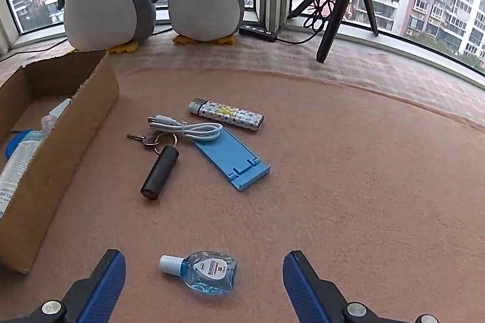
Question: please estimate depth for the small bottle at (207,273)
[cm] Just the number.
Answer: 17.7

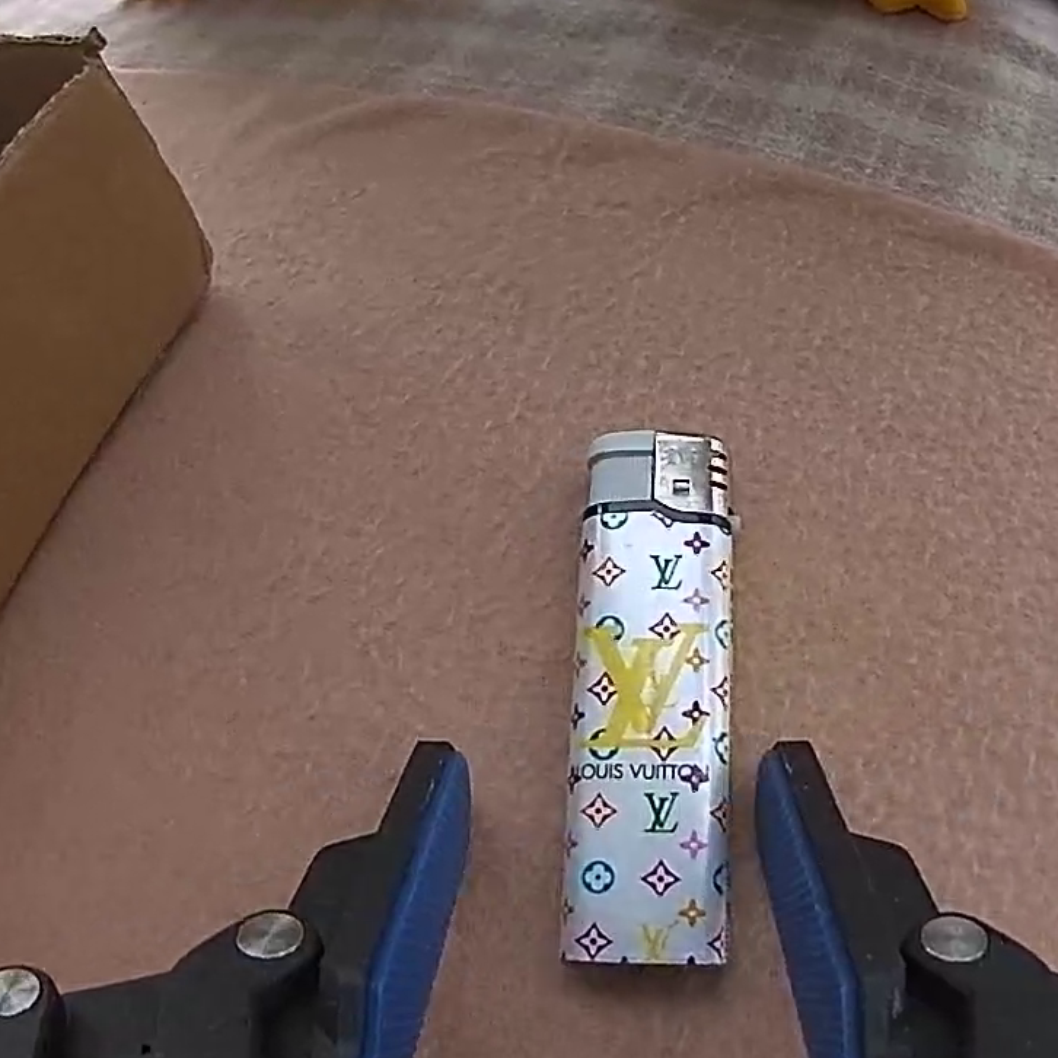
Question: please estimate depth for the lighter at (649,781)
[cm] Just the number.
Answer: 11.3

